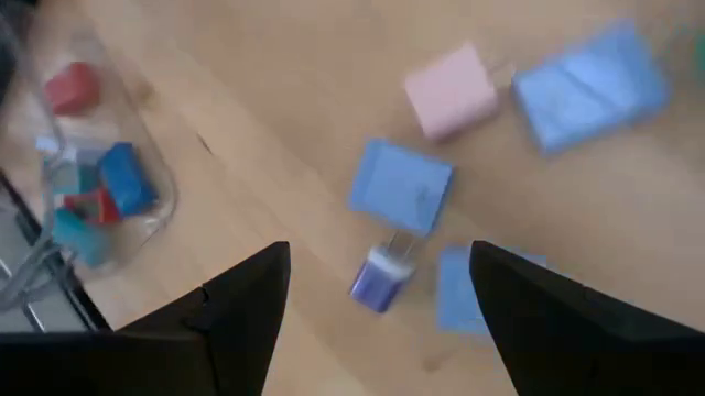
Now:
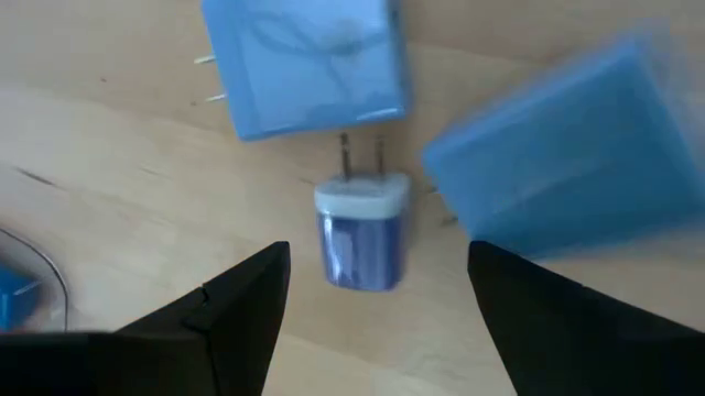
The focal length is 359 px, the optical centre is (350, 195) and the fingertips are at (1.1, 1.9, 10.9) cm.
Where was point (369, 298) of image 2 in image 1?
[364, 315]
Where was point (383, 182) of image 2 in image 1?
[404, 262]
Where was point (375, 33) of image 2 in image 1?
[436, 195]
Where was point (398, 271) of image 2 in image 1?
[388, 306]
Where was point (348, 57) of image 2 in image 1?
[418, 204]
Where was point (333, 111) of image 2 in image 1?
[398, 215]
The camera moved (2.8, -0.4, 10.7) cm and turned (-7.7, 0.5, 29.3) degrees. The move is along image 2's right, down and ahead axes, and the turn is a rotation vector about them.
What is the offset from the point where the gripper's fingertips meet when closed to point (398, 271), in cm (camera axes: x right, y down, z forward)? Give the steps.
Match in image 1: (388, 306)
Lens distortion: small
Corrected for the turn = (388, 306) rotated by (7.7, -0.5, -29.3) degrees = (420, 226)
Parallax in y = 226 - 271 = -45 px
Pixels from centre = 226 - 195 = 31 px
Depth = (focal length * move down - pixels from centre * move ahead) / parallax = (359 * (-0.4) - 31 * 10.7) / (-45) = (-143.6 - 331.7) / (-45) = -475.3 / (-45) = 10.6 cm
Right of the camera = (x - centre x) * depth / focal length = (398 - 350) * 10.6 / 359 = 1.4 cm
Down from the camera = (y - centre y) * depth / focal length = (271 - 195) * 10.6 / 359 = 2.2 cm
From the fingertips = (right, down, depth) - fingertips = (1.4, 2.2, 10.6) - (1.1, 1.9, 10.9) = (0.3, 0.3, -0.3) cm
Between the fingers? yes
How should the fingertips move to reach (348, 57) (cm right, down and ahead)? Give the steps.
Match in image 1: (418, 204)
Lens distortion: small
Corrected for the turn = (418, 204) rotated by (7.7, -0.5, -29.3) degrees = (399, 124)
Parallax in y = 124 - 57 = 67 px
Pixels from centre = 124 - 195 = -71 px
Depth = (focal length * move down - pixels from centre * move ahead) / parallax = (359 * (-0.4) - (-71) * 10.7) / 67 = (-143.6 - (-759.7)) / 67 = 616.1 / 67 = 9.2 cm
Right of the camera = (x - centre x) * depth / focal length = (348 - 350) * 9.2 / 359 = -0.1 cm
Down from the camera = (y - centre y) * depth / focal length = (57 - 195) * 9.2 / 359 = -3.5 cm
From the fingertips = (right, down, depth) - fingertips = (-0.1, -3.5, 9.2) - (1.1, 1.9, 10.9) = (-1.2, -5.4, -1.7) cm
Between the fingers? no
